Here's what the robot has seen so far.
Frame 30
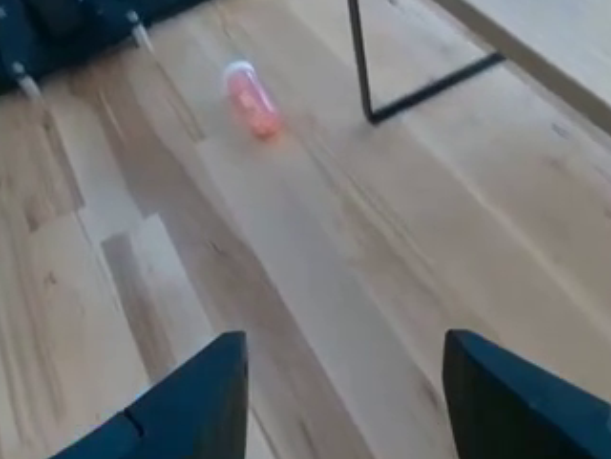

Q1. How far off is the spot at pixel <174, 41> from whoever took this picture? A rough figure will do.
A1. 55 cm

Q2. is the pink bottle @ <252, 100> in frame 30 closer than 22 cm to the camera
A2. no

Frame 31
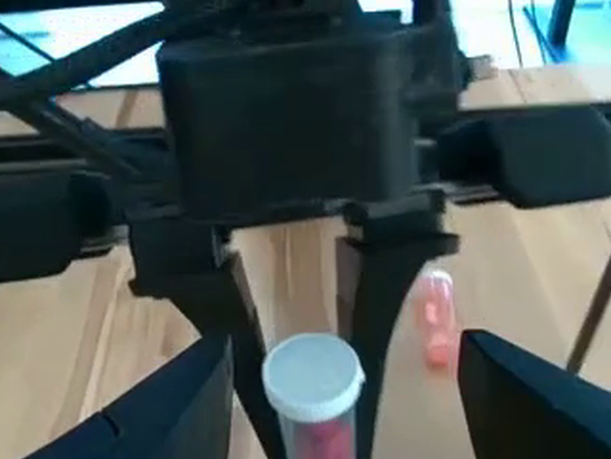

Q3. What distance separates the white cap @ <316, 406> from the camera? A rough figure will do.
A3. 16 cm

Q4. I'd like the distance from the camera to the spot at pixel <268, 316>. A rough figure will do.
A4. 43 cm

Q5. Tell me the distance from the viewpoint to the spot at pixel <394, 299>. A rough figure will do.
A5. 19 cm

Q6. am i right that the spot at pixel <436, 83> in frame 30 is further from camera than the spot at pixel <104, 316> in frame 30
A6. yes

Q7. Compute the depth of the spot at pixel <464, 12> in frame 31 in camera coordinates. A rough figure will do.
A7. 273 cm

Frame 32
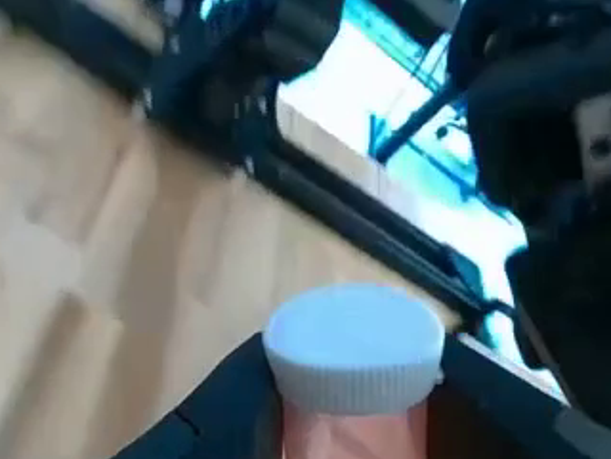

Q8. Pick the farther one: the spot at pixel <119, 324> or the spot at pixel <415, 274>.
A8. the spot at pixel <415, 274>

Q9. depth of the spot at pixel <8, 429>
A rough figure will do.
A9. 32 cm

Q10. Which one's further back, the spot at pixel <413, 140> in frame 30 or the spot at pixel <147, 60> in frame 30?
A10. the spot at pixel <147, 60> in frame 30

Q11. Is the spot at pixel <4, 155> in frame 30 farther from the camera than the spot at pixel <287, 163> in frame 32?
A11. no

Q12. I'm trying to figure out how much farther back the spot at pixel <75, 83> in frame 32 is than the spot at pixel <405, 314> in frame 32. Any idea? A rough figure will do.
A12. 42 cm

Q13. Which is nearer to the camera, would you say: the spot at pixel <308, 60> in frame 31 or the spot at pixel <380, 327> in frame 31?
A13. the spot at pixel <308, 60> in frame 31

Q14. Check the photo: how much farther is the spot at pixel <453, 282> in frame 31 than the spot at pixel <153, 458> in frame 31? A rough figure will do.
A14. 38 cm

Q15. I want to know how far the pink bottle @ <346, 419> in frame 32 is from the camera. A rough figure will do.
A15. 8 cm

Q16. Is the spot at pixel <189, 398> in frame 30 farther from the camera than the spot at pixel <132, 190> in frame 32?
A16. no

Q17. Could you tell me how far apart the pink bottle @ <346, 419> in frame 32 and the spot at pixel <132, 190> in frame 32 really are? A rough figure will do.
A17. 43 cm

